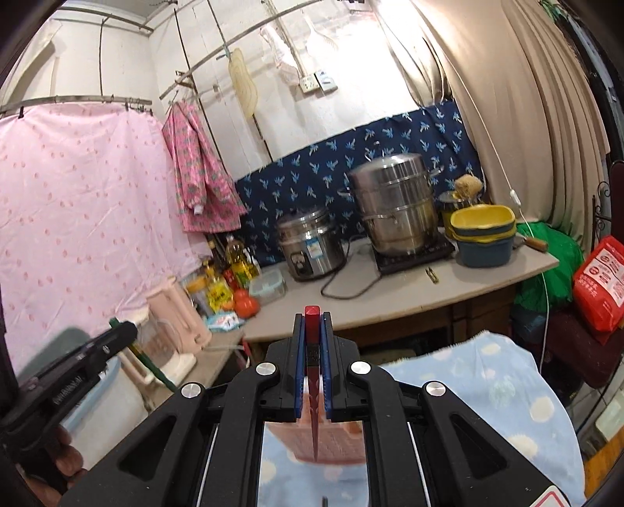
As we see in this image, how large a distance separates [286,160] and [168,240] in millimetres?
686

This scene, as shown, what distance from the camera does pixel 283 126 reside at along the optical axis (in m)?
1.109

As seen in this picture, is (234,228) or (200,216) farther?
(234,228)

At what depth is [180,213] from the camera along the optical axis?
1.001 m

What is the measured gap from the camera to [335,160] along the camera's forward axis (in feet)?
3.381

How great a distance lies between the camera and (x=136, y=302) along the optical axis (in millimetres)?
746

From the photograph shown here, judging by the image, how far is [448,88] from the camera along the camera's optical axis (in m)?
0.770

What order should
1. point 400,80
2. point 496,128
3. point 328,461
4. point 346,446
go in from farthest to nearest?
1. point 400,80
2. point 496,128
3. point 328,461
4. point 346,446

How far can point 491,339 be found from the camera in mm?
411

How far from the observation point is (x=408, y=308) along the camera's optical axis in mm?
607

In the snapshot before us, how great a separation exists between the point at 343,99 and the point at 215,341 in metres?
1.210

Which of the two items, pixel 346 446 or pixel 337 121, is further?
pixel 337 121

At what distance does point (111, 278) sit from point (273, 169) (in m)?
0.866

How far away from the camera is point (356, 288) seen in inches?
31.68

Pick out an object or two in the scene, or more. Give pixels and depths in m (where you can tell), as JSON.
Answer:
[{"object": "cloth", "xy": [488, 382], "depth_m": 0.302}, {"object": "red chopstick", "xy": [313, 390]}]

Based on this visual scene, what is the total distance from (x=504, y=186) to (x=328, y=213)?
2.557 ft

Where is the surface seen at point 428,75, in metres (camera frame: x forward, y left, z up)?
(0.756, -0.520, 0.844)

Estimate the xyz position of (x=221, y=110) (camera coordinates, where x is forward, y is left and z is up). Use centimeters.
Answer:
(111.2, 52.8, 86.4)
